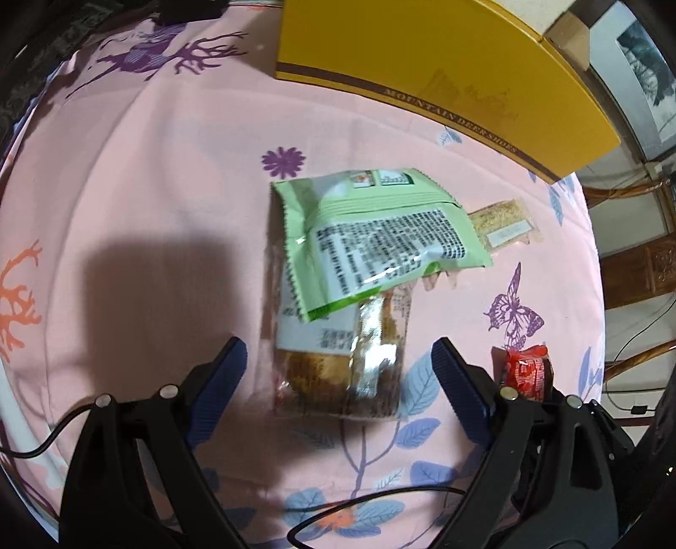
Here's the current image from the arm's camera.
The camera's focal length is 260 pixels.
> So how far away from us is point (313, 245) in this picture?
11.1 cm, roughly.
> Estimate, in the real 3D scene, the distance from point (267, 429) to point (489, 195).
Roughly 22.8 cm.
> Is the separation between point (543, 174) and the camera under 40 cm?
yes
